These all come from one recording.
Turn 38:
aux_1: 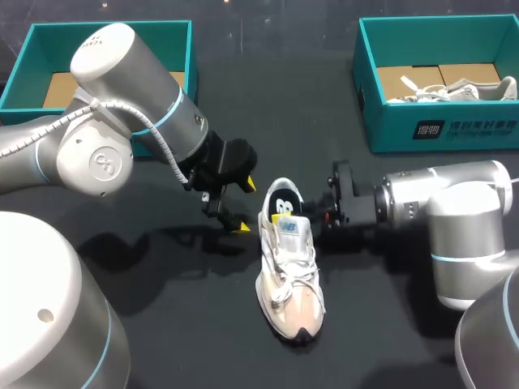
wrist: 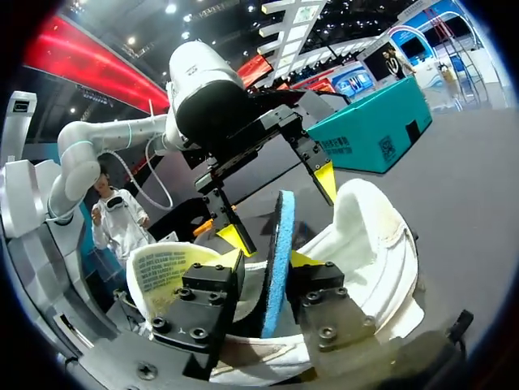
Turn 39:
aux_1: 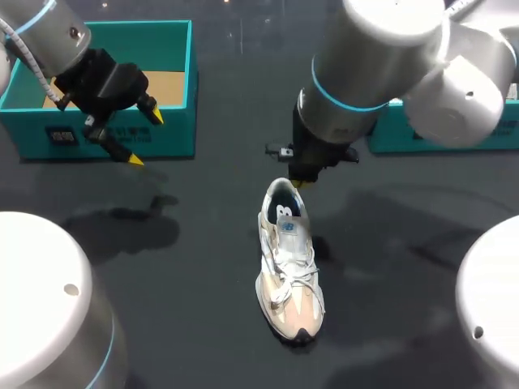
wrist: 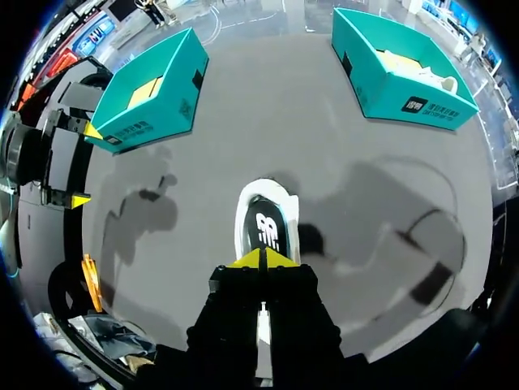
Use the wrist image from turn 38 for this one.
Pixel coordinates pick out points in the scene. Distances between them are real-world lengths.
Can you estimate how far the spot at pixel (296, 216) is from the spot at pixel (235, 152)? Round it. About 25 cm
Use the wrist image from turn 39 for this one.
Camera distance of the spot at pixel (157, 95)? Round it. About 24 cm
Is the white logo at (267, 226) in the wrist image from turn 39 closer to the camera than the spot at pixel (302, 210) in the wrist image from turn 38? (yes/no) Yes
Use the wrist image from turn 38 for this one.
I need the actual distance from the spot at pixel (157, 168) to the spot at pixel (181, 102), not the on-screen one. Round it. About 283 cm
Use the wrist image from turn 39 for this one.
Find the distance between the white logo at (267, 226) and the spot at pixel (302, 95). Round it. About 29 cm
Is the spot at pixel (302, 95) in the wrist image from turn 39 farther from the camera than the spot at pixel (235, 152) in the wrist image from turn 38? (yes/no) Yes
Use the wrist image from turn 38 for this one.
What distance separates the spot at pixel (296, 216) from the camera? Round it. About 38 cm
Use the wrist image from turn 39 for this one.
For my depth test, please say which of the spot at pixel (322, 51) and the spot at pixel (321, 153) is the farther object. The spot at pixel (322, 51)
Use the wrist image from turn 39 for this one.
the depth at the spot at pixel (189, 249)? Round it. About 32 cm
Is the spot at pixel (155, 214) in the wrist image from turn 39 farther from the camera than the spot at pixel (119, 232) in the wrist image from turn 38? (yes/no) No
